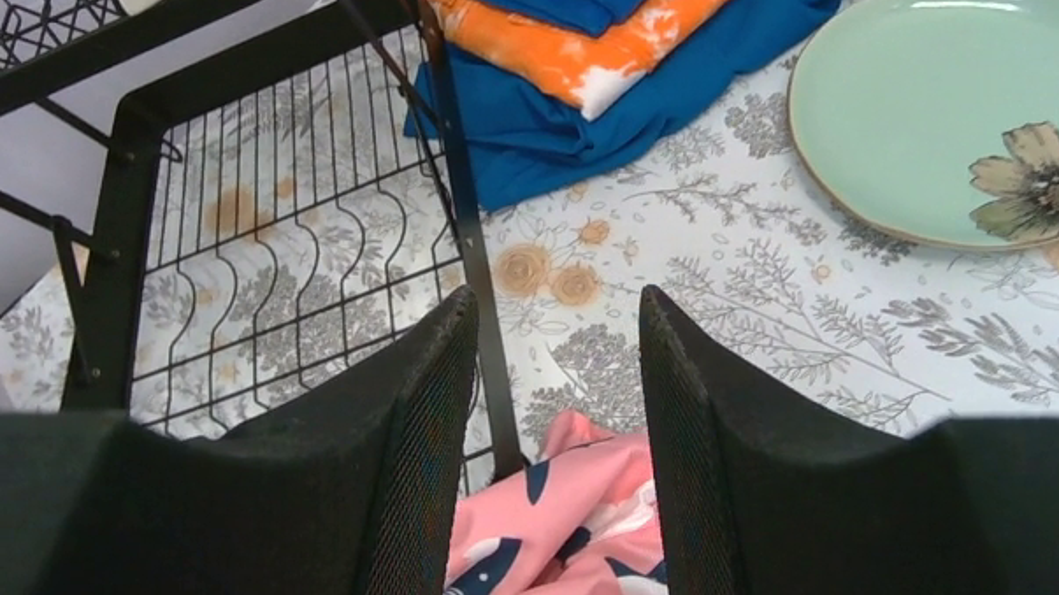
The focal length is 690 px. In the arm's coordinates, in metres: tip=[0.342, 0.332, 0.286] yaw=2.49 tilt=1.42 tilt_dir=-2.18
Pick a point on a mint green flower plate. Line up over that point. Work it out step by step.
Mint green flower plate: pixel (975, 109)
Spot straight below the gripper: (710, 496)
Offset right in the image ~ 0.184 m
Offset up in the image ~ 0.208 m
Image right, in the arm's axes = (cos(yaw), sin(yaw)) = (cos(2.49), sin(2.49)) = (-0.795, 0.606)
Image up, in the arm's axes = (-sin(yaw), cos(yaw)) = (-0.606, -0.795)
Move = offset right * image right + offset up * image up = 0.184 * (-0.795, 0.606) + 0.208 * (-0.606, -0.795) = (-0.272, -0.054) m
New position = tip + move = (0.342, 0.332) + (-0.272, -0.054) = (0.070, 0.278) m
Length of the move = sqrt((-0.272)**2 + (-0.054)**2) = 0.277 m
Already lined up (within 0.02 m)? 0.277 >= 0.02, so no
